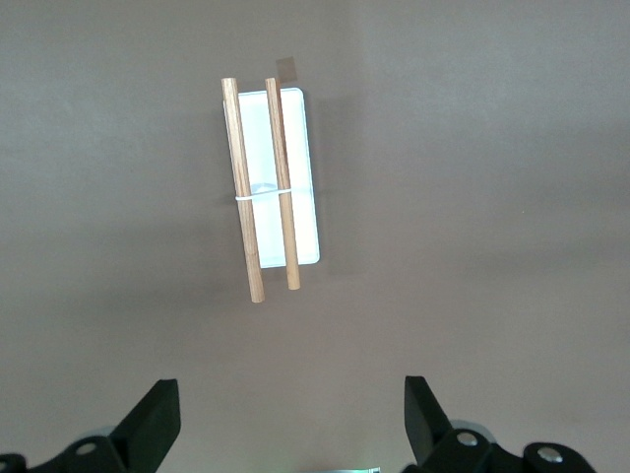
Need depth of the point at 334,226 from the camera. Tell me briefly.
About 0.548 metres.
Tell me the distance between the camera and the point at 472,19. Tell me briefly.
It's 0.485 metres away.
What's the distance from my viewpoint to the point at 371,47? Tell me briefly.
I'd say 0.492 metres.
